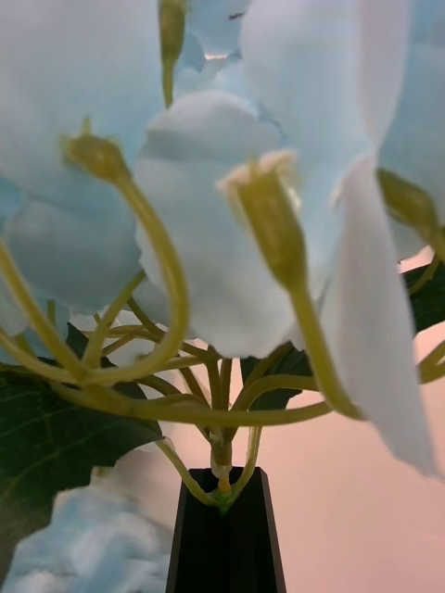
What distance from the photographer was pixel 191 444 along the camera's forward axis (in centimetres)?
25.9

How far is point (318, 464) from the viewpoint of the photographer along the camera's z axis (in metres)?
0.226

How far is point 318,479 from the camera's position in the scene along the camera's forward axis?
224mm

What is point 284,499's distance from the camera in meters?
0.230

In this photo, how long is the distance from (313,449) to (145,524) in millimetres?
136

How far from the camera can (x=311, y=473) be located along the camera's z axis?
0.743 ft

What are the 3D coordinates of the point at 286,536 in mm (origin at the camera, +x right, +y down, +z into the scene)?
(43, 150, 227)

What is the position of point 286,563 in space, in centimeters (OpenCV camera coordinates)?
(4.3, 16.6, 22.5)

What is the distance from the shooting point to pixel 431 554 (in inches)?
7.81

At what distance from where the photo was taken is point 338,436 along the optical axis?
0.733ft

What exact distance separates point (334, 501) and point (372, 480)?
27 mm

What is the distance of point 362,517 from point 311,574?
1.91 inches

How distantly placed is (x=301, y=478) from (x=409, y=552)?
6.7 centimetres

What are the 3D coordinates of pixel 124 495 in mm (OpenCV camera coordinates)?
(-70, 149, 273)

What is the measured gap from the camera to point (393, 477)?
0.688ft

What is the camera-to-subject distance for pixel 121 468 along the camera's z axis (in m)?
0.277
